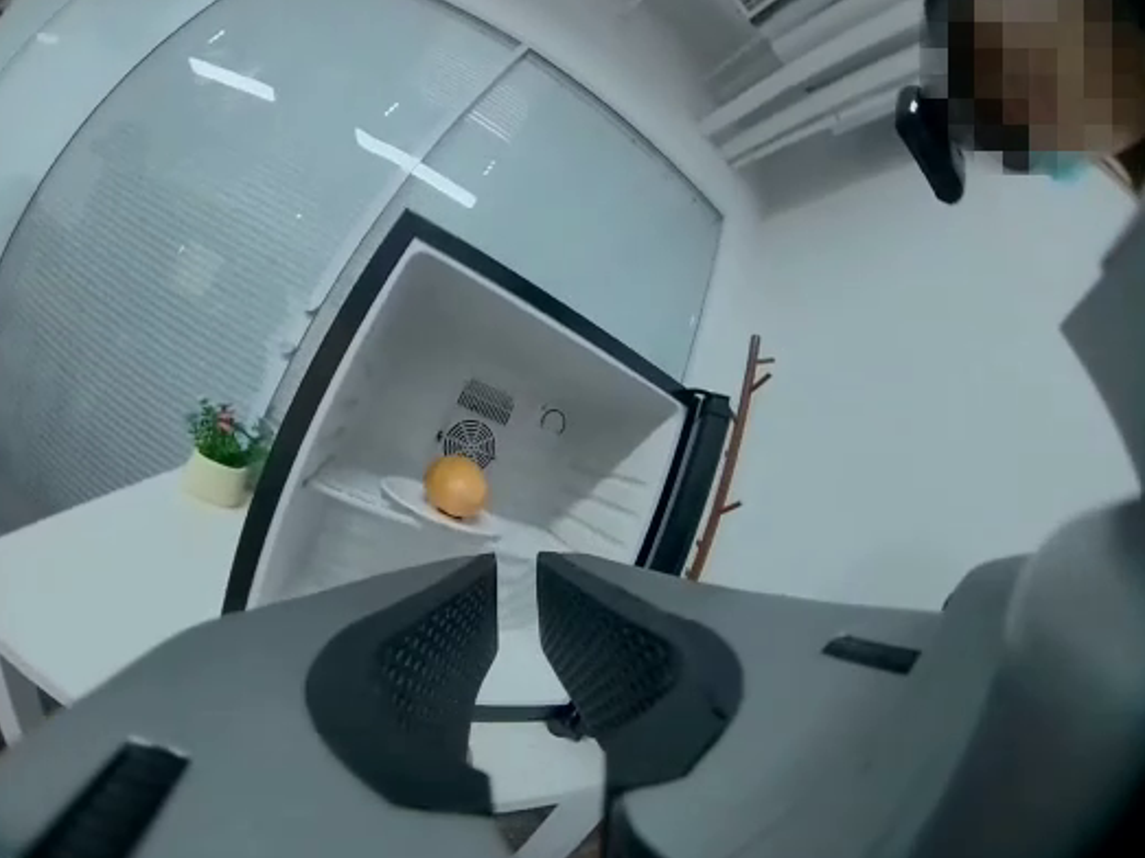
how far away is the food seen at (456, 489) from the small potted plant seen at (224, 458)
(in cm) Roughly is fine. ~48 cm
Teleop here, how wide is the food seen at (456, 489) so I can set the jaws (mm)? ~67 mm
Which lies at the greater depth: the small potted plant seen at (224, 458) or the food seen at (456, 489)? the small potted plant
